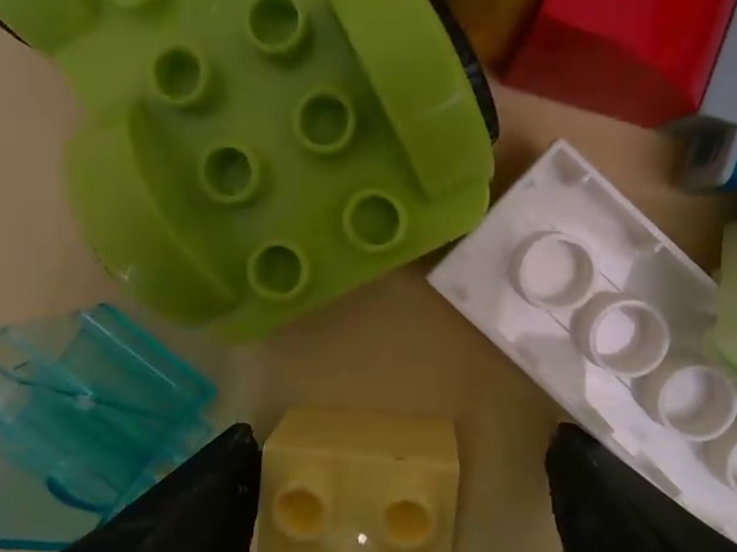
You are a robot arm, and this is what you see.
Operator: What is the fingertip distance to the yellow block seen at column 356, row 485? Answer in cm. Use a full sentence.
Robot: The gap between the jaw tips and the yellow block seen at column 356, row 485 is about 1.4 cm.
